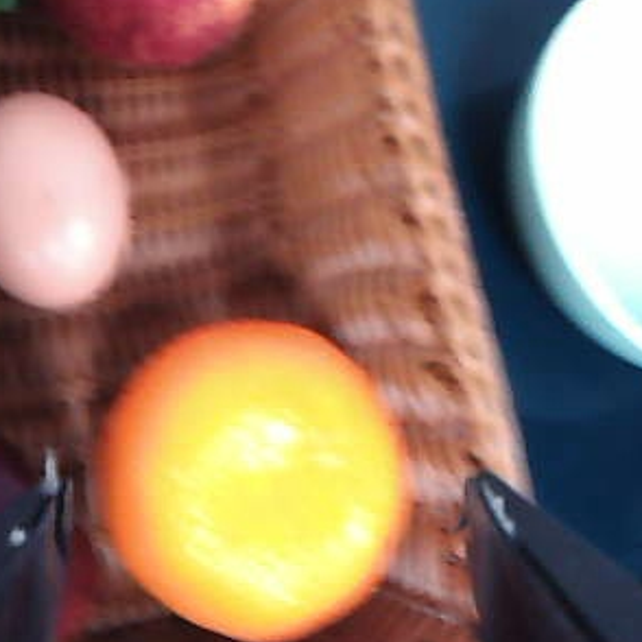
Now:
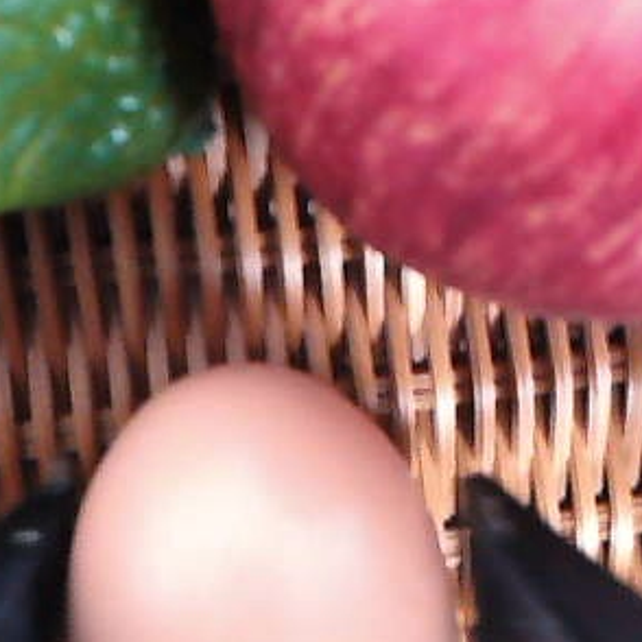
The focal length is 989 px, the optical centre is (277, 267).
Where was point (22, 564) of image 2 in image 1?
on the gripper
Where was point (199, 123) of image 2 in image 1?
out of view
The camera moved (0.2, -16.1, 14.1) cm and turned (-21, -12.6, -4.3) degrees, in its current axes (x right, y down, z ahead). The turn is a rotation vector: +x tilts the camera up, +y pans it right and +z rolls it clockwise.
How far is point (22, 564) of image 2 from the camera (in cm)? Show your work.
Same point in image 1: it moves with the camera, so can't triangulate
Depth ≈ 10.1 cm
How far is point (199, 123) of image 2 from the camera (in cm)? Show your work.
Same point in image 1: out of view, so can't triangulate
Depth ≈ 10.0 cm
